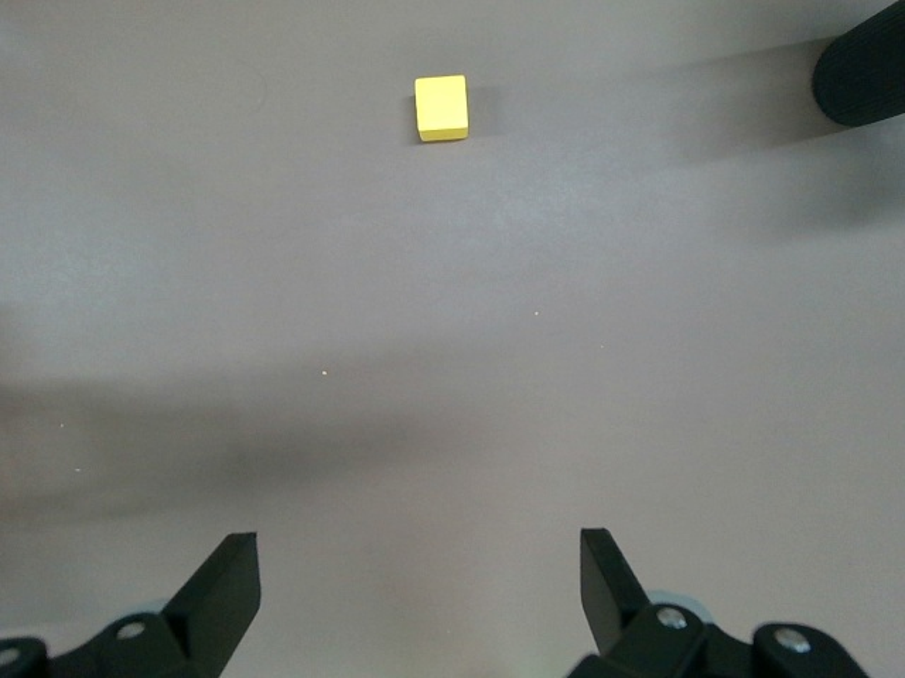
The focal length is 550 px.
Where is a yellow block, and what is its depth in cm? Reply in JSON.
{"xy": [441, 99], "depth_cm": 53.0}
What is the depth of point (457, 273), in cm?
59.9
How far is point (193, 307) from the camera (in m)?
0.606
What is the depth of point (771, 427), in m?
0.619
